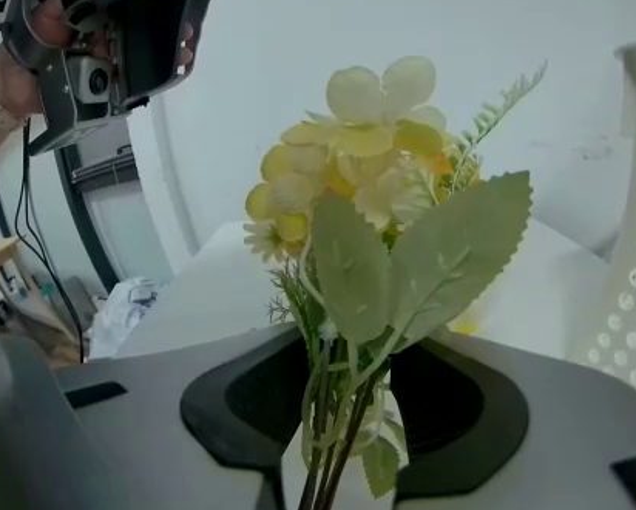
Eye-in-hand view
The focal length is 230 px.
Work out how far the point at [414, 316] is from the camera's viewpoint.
about 0.079 m
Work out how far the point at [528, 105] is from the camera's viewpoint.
about 0.277 m
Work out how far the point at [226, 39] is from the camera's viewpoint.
about 0.459 m
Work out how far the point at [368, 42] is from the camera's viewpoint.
about 0.424 m
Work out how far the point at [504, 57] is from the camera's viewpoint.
about 0.287 m
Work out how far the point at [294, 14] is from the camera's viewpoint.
about 0.413 m
